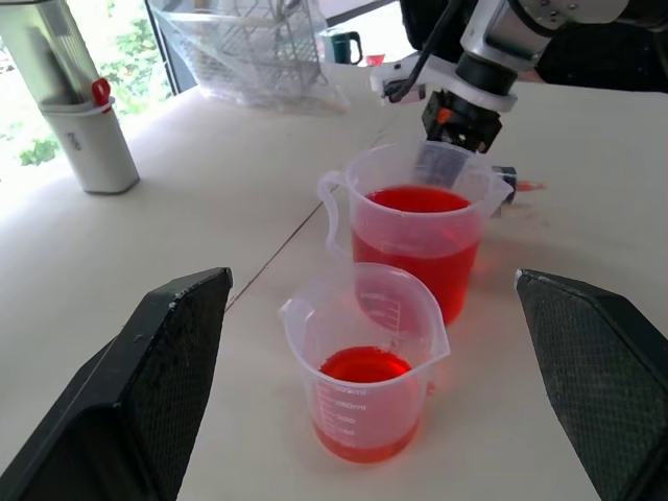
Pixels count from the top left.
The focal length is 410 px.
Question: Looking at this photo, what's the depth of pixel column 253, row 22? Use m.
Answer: Roughly 0.511 m.

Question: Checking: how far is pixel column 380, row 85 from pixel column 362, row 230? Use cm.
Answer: Roughly 13.8 cm.

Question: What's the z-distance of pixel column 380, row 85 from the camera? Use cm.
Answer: Roughly 32.6 cm.

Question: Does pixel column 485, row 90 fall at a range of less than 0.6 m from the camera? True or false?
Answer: True.

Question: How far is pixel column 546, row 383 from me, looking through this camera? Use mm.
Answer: Roughly 86 mm.

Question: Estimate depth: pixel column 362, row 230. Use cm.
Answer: Roughly 25.9 cm.

